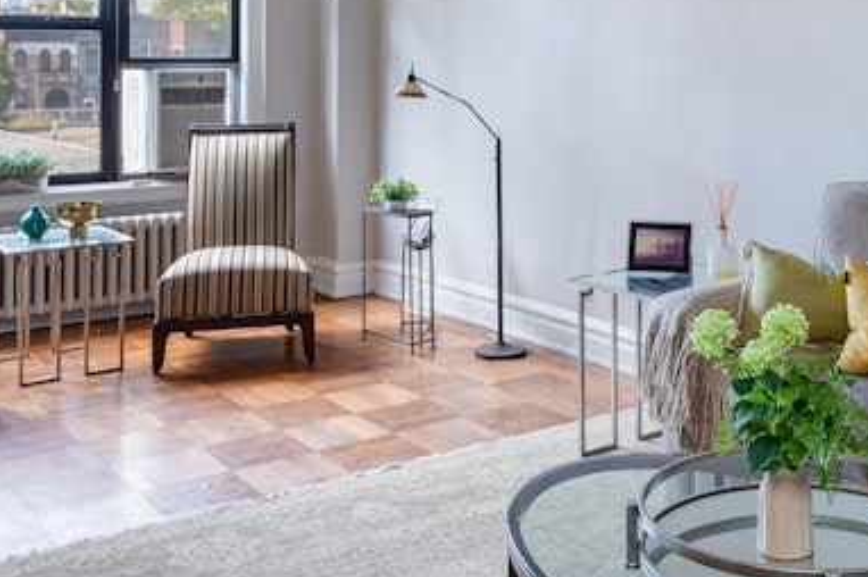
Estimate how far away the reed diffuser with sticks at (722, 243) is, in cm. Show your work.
Endpoints: (725, 178), (722, 282)
Physical size ≈ 37.2 cm
Size in the image = sqrt((725 - 722)^2 + (282 - 178)^2) = 104 px
Focal length ≈ 1290 px
Depth = focal length * physical size / size in the image = 1290 * 37.2 / 104 = 461.4 cm
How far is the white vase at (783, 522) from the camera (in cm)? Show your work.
Endpoints: (786, 470), (786, 563)
Physical size ≈ 16.1 cm
Size in the image = 563 - 470 = 93 px
Depth = focal length * physical size / size in the image = 1290 * 16.1 / 93 = 223.3 cm
